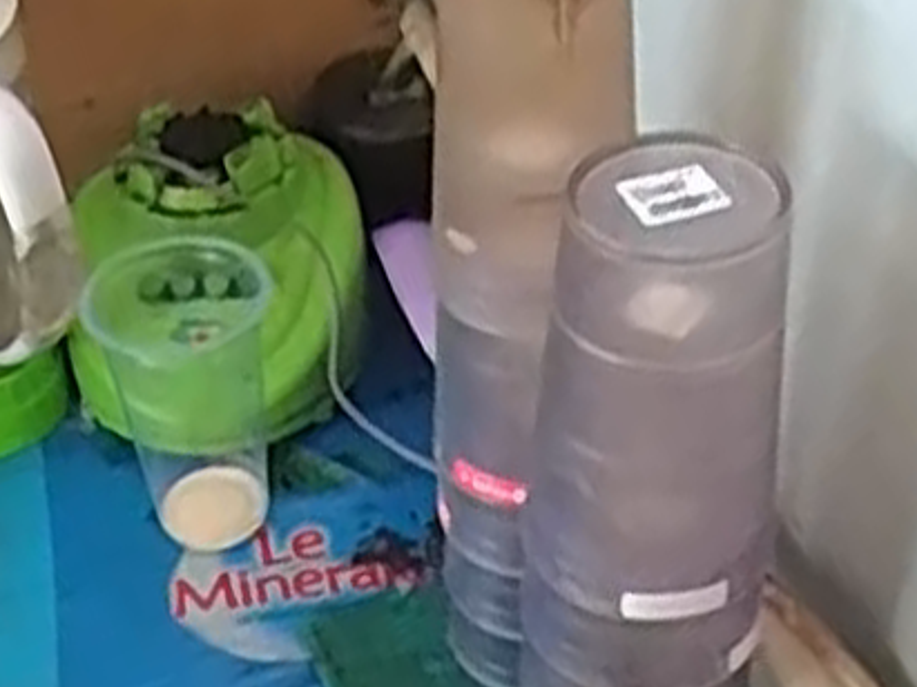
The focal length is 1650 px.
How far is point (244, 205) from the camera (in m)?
0.840
